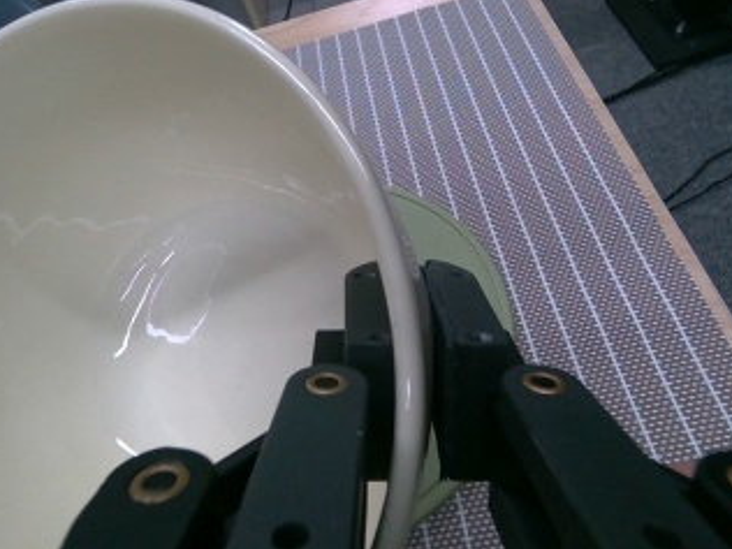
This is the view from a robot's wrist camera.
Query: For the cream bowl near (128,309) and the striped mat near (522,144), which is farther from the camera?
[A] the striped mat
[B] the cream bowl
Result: A
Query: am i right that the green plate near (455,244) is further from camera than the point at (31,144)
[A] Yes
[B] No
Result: A
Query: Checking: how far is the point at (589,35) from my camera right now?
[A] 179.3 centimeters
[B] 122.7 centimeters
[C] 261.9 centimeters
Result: B
